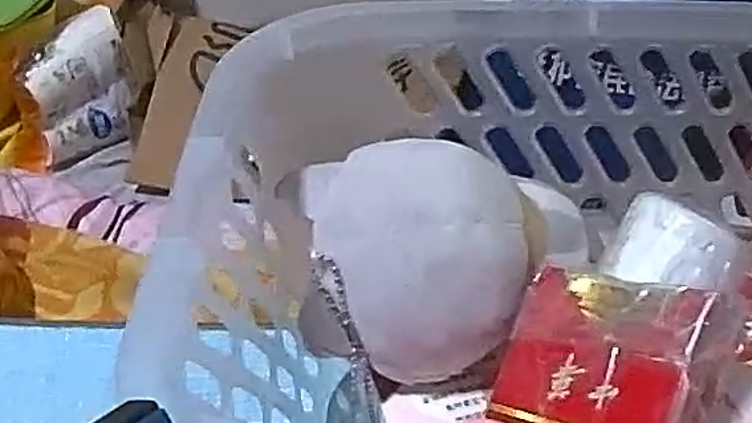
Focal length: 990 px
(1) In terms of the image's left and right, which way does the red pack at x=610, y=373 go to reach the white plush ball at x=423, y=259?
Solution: Left
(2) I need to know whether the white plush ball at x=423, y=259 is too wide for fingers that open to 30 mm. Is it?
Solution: Yes
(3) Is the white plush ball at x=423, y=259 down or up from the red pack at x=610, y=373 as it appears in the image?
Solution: Up
